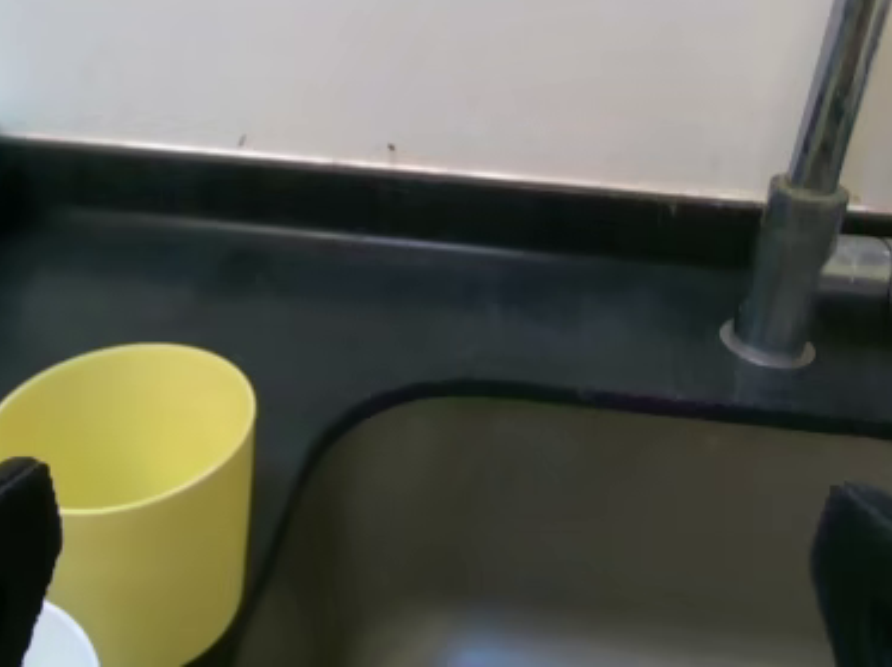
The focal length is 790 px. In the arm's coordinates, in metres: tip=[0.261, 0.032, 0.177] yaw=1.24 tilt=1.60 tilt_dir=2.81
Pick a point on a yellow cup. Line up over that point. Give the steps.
Yellow cup: pixel (137, 417)
Spot straight below the gripper: below the image
Offset right in the image: about -0.104 m
Offset up in the image: about 0.131 m
Image right, in the arm's axes = (cos(yaw), sin(yaw)) = (cos(1.24), sin(1.24)) = (0.325, 0.946)
Image up, in the arm's axes = (-sin(yaw), cos(yaw)) = (-0.946, 0.325)
Move = offset right * image right + offset up * image up = -0.104 * (0.325, 0.946) + 0.131 * (-0.946, 0.325) = (-0.158, -0.056) m
Goal = tip + move = (0.261, 0.032) + (-0.158, -0.056) = (0.103, -0.024) m
Distance to move = sqrt((-0.158)^2 + (-0.056)^2) = 0.168 m
Lined up to begin with (within 0.02 m)? 0.168 >= 0.02, so no
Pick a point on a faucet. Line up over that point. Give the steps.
Faucet: pixel (816, 261)
Spot straight below the gripper: below the image
Offset right in the image: about 0.173 m
Offset up in the image: about 0.256 m
Image right, in the arm's axes = (cos(yaw), sin(yaw)) = (cos(1.24), sin(1.24)) = (0.325, 0.946)
Image up, in the arm's axes = (-sin(yaw), cos(yaw)) = (-0.946, 0.325)
Move = offset right * image right + offset up * image up = 0.173 * (0.325, 0.946) + 0.256 * (-0.946, 0.325) = (-0.186, 0.247) m
Goal = tip + move = (0.261, 0.032) + (-0.186, 0.247) = (0.075, 0.279) m
Distance to move = sqrt((-0.186)^2 + 0.247^2) = 0.309 m
Lined up to begin with (within 0.02 m)? 0.309 >= 0.02, so no
